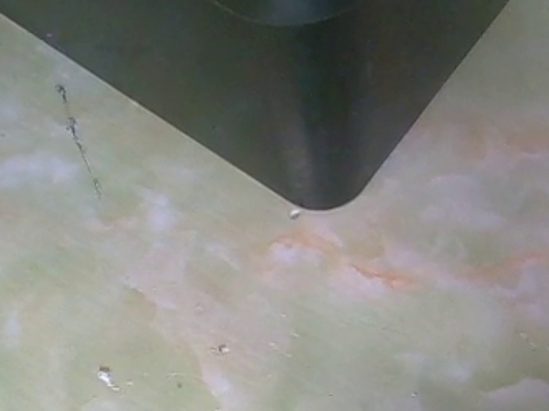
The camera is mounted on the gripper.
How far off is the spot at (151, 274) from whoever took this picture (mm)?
154 millimetres
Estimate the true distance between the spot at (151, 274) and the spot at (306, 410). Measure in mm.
48 millimetres
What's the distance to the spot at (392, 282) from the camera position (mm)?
145 millimetres
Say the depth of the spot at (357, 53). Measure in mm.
110 millimetres
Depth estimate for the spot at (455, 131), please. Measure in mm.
159 millimetres
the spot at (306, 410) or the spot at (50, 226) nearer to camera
The spot at (306, 410)
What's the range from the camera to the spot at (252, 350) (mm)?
143 millimetres
